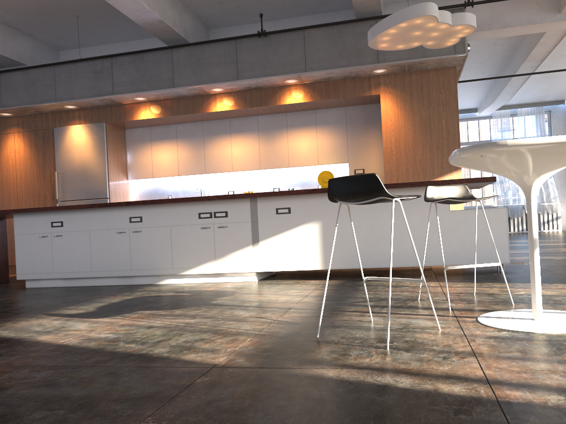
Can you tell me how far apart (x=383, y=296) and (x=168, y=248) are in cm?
276

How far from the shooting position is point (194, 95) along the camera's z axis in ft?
25.3

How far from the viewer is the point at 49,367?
225 cm

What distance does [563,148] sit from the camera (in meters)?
2.33

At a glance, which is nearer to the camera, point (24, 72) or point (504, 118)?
point (24, 72)

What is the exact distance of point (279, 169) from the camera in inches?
325

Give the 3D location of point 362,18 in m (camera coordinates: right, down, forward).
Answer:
(0.78, -2.75, 6.58)

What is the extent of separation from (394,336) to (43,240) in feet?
16.2

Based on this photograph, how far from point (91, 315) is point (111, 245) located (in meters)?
2.17

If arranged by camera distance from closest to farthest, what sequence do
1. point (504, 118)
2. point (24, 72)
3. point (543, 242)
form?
point (24, 72), point (543, 242), point (504, 118)

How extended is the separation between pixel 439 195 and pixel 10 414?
2823mm

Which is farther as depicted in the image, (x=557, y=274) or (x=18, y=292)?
(x=18, y=292)

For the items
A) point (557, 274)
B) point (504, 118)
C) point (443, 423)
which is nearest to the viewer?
point (443, 423)

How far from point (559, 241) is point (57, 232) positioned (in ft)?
28.9

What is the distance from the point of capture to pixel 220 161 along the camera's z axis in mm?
8216

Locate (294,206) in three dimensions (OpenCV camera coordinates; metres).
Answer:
(-0.10, -0.18, 5.23)

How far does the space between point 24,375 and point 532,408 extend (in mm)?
2025

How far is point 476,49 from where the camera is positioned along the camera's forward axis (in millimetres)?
9932

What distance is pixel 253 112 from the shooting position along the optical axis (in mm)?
7832

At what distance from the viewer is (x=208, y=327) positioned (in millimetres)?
2967

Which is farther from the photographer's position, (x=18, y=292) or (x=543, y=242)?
(x=543, y=242)

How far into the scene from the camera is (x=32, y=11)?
285 inches

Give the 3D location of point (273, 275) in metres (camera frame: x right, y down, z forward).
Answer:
(-0.36, 0.64, 5.88)
